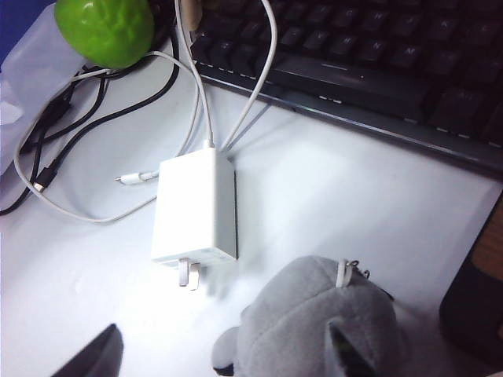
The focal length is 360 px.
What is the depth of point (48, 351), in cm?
25.1
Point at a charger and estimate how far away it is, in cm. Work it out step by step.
Location: (194, 223)
Endpoints: (193, 152), (193, 264)
Apparent size = 264 - 152 = 112 px
Actual size ≈ 7.0 cm
Distance = focal length × actual size / apparent size = 360 × 7.0 / 112 = 22.5 cm
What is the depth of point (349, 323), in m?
0.117
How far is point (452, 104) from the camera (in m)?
0.166
